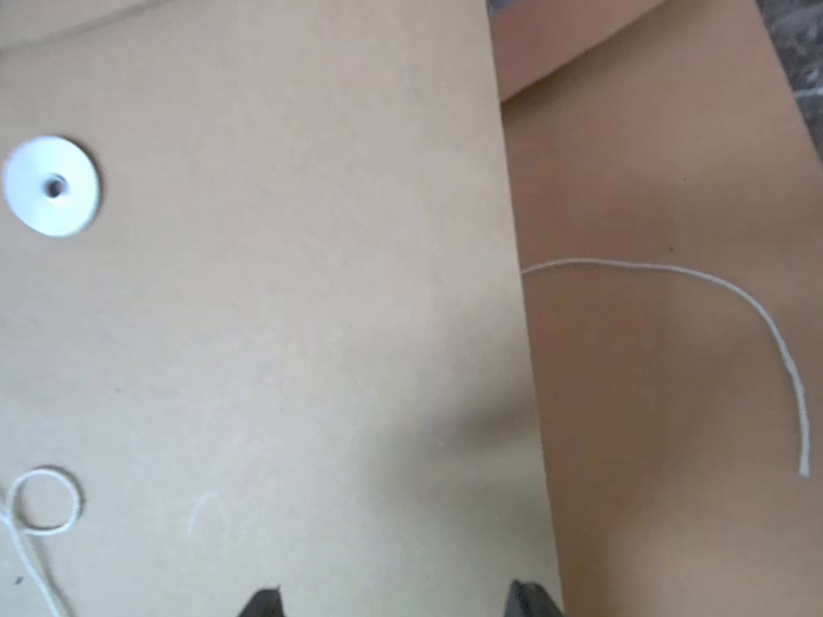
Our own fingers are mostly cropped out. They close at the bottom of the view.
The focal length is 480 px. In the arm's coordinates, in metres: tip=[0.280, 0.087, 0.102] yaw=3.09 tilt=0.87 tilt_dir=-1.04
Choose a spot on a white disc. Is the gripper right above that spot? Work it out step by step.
White disc: at (50, 171)
Going straight down, the gripper lands at: (537, 546)
Gap right in the picture ≈ -0.090 m
Gap up in the picture ≈ 0.098 m
Picture right, in the arm's axes = (cos(yaw), sin(yaw)) = (cos(3.09), sin(3.09)) = (-0.999, 0.052)
Picture up, in the arm's axes = (-sin(yaw), cos(yaw)) = (-0.052, -0.999)
Move = gap right × picture right + gap up × picture up = -0.090 × (-0.999, 0.052) + 0.098 × (-0.052, -0.999) = (0.085, -0.103) m
Target = tip + move = (0.280, 0.087) + (0.085, -0.103) = (0.365, -0.016) m
Length of the move = √(0.085² + (-0.103)²) = 0.134 m
Lined up (within 0.02 m)? 0.134 ≥ 0.02, so no
